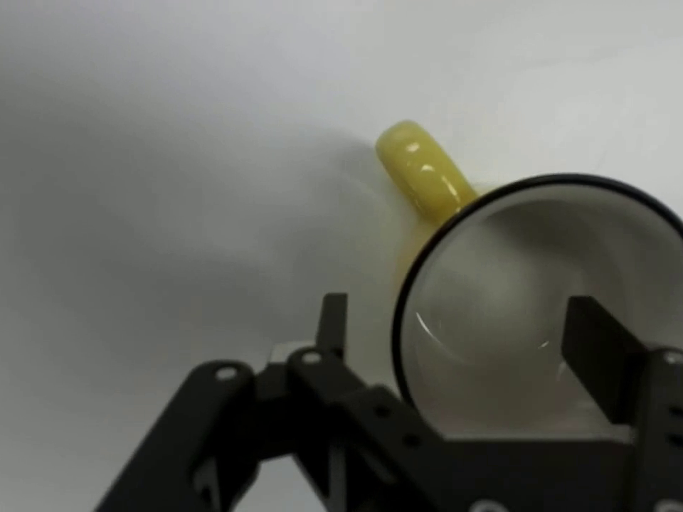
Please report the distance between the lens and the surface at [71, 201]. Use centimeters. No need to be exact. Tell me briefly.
Seen from the camera, the surface at [71, 201] lies at a depth of 24 cm.
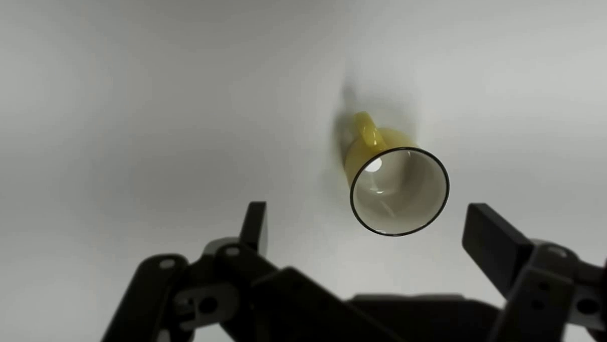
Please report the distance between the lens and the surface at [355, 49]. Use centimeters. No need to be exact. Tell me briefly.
Seen from the camera, the surface at [355, 49] lies at a depth of 39 cm.
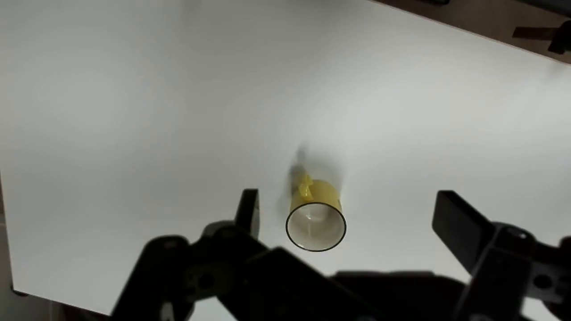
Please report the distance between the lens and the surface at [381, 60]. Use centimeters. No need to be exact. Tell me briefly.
Seen from the camera, the surface at [381, 60] lies at a depth of 49 cm.
